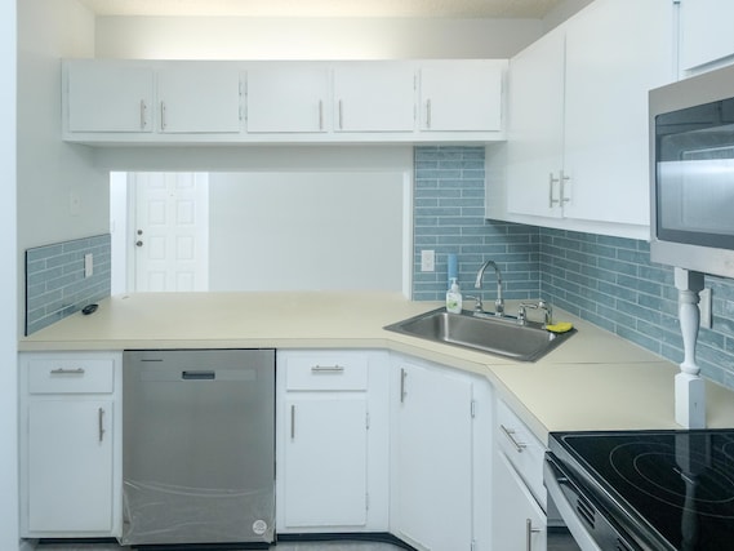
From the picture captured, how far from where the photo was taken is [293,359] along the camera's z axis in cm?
238

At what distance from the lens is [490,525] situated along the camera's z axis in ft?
6.58

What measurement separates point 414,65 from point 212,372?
1522 mm

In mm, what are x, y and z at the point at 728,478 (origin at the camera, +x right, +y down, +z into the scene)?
(664, 373, 1131)

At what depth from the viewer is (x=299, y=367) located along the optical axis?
2388 millimetres

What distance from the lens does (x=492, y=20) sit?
3.00m

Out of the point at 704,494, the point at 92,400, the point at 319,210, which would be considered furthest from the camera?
the point at 319,210

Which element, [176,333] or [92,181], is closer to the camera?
[176,333]

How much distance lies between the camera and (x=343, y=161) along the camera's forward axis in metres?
3.01

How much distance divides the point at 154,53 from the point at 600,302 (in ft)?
7.63

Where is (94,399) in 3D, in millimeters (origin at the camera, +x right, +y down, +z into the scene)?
(-1026, 467, 2377)

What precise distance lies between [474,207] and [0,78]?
2719 millimetres

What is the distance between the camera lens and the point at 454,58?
3.00 metres

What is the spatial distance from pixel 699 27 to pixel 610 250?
45.2 inches

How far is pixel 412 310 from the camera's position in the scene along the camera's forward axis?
2871 mm

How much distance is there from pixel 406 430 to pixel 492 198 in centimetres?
118

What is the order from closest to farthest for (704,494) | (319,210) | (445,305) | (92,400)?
(704,494), (92,400), (445,305), (319,210)

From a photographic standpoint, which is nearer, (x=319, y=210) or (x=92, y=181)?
(x=92, y=181)

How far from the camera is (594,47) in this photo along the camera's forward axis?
1816mm

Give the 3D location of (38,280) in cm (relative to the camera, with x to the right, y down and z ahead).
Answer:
(-128, 2, 247)

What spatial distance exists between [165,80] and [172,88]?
0.13 feet

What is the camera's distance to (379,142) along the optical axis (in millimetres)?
2728

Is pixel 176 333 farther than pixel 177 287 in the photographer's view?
No
